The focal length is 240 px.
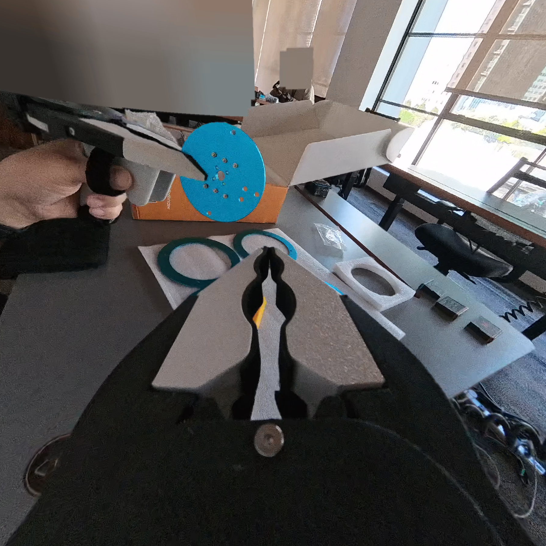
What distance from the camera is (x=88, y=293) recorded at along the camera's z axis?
279 millimetres

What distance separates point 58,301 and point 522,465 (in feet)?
5.206

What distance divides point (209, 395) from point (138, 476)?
21 millimetres

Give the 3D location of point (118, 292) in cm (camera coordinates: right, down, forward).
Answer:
(-18.3, 2.2, 29.1)

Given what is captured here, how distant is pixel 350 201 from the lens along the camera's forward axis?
3.208m

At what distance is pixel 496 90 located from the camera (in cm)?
266.3

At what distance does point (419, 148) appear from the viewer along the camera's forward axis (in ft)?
11.201

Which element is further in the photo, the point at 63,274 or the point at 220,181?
the point at 63,274

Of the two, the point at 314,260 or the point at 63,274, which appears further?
the point at 314,260

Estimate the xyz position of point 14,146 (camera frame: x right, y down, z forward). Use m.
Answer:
(-2.084, -1.028, 1.963)

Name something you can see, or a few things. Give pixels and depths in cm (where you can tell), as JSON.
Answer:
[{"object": "yellow screwdriver handle", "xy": [259, 315]}, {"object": "white foam sheet", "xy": [152, 261], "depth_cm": 34.1}, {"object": "open orange box", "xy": [164, 210], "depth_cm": 42.1}, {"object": "plastic bag", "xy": [330, 237], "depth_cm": 54.2}]

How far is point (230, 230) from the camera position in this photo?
47.2 cm

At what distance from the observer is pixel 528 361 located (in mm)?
1565

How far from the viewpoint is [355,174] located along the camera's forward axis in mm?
2082

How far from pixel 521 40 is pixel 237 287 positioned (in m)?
4.231

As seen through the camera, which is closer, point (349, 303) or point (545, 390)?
point (349, 303)

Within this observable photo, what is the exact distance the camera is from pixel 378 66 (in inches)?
139.93

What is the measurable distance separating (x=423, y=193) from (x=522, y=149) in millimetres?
2219
